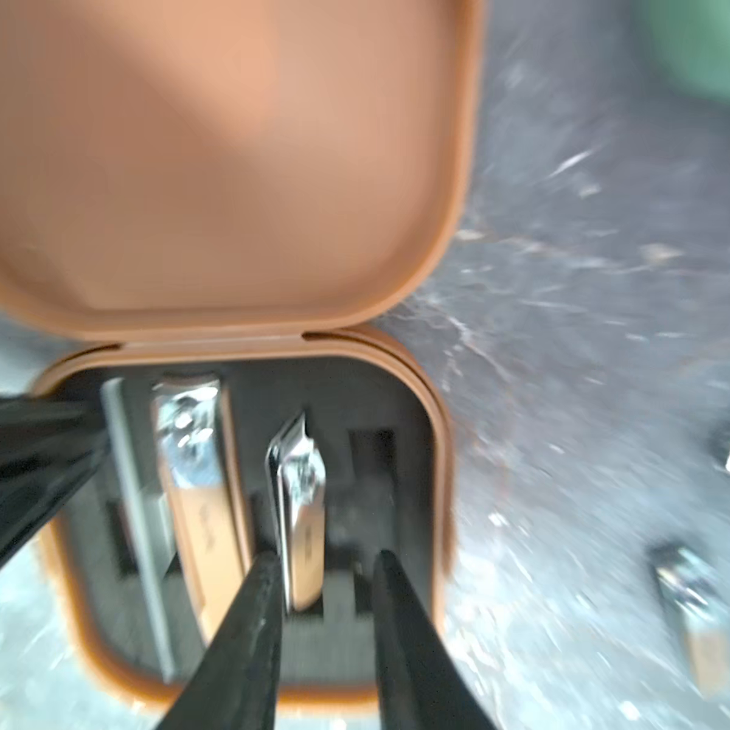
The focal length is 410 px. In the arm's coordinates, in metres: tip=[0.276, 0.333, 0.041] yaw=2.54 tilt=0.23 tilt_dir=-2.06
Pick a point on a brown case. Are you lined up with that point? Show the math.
Brown case: pixel (186, 176)
Going straight down, the gripper lands at: (334, 520)
Offset right in the image ≈ -0.036 m
Offset up in the image ≈ 0.088 m
Image right, in the arm's axes = (cos(yaw), sin(yaw)) = (cos(2.54), sin(2.54)) = (-0.824, 0.566)
Image up, in the arm's axes = (-sin(yaw), cos(yaw)) = (-0.566, -0.824)
Move = offset right × image right + offset up × image up = -0.036 × (-0.824, 0.566) + 0.088 × (-0.566, -0.824) = (-0.020, -0.093) m
New position = tip + move = (0.276, 0.333) + (-0.020, -0.093) = (0.256, 0.240) m
Length of the move = √((-0.020)² + (-0.093)²) = 0.095 m
Lined up (within 0.02 m)? 0.095 ≥ 0.02, so no
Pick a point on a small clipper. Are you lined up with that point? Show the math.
Small clipper: pixel (295, 465)
Going straight down, the gripper lands at: (334, 520)
Offset right in the image ≈ -0.010 m
Offset up in the image ≈ 0.017 m
Image right, in the arm's axes = (cos(yaw), sin(yaw)) = (cos(2.54), sin(2.54)) = (-0.824, 0.566)
Image up, in the arm's axes = (-sin(yaw), cos(yaw)) = (-0.566, -0.824)
Move = offset right × image right + offset up × image up = -0.010 × (-0.824, 0.566) + 0.017 × (-0.566, -0.824) = (-0.001, -0.020) m
New position = tip + move = (0.276, 0.333) + (-0.001, -0.020) = (0.275, 0.313) m
Length of the move = √((-0.001)² + (-0.020)²) = 0.02002 m
Lined up (within 0.02 m)? 0.02002 ≥ 0.02, so no
